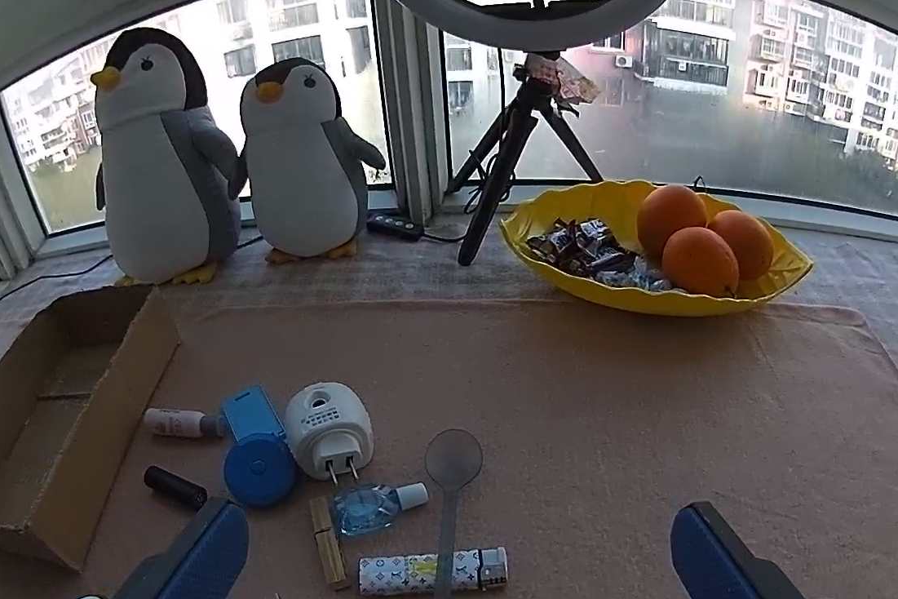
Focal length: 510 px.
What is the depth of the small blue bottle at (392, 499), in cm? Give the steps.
Real size ≈ 5.9 cm
Edge pixels: (333, 519), (426, 489)
Size in the image = √((426 - 333)² + (519 - 489)²) = 98 px
Distance from the camera = focal length × real size / size in the image = 510 × 5.9 / 98 = 30.7 cm
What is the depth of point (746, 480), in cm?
29.2
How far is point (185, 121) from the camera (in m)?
0.434
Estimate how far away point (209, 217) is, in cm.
48.8
